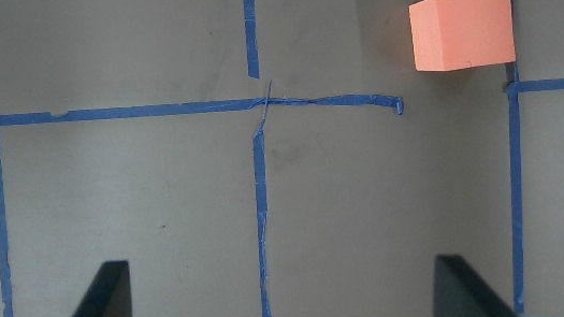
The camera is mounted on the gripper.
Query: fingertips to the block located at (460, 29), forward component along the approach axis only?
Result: 24.6 centimetres.
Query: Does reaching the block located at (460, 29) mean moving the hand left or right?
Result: Right.
